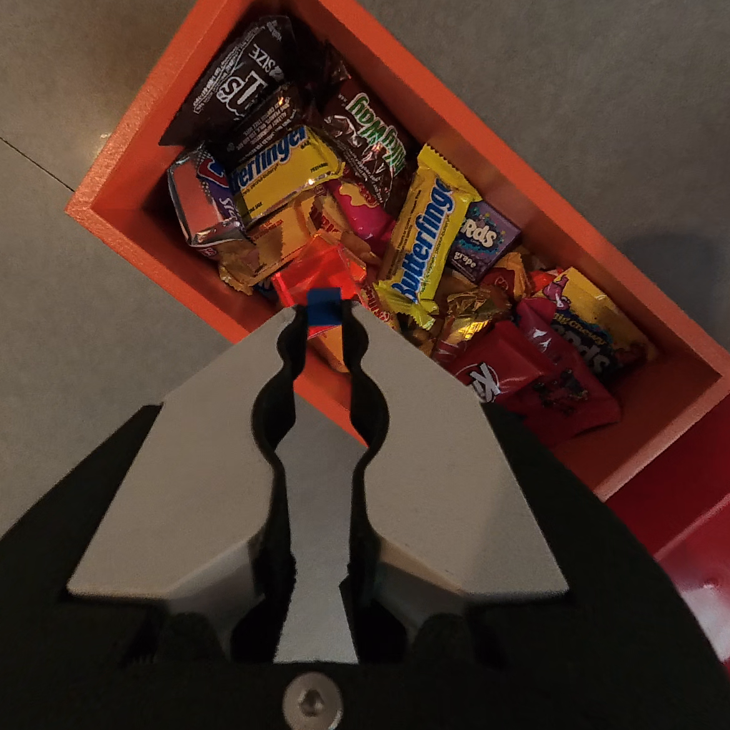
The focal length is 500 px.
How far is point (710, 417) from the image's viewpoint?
273mm

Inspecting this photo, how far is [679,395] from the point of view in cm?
22.7

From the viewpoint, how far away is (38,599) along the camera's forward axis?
0.201ft

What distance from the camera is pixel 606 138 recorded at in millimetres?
282

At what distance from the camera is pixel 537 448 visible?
0.290 feet

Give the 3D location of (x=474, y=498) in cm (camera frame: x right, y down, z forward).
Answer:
(1.6, 2.0, 7.8)

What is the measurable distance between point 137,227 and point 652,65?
0.898 feet

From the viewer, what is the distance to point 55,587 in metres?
0.063

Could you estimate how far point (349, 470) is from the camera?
13.28 inches

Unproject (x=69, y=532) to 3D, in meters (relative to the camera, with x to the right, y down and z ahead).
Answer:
(-0.043, 0.024, 0.069)

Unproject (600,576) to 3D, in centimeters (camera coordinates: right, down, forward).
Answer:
(3.0, 2.7, 6.9)

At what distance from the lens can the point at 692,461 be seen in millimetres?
260

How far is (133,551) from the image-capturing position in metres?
0.067
